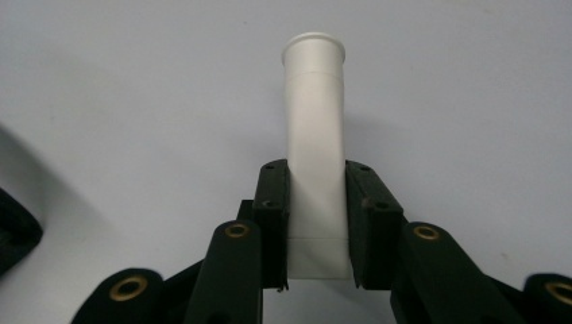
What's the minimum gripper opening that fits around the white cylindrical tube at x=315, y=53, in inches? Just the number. 0.7
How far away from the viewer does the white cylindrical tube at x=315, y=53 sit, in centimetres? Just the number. 11.1
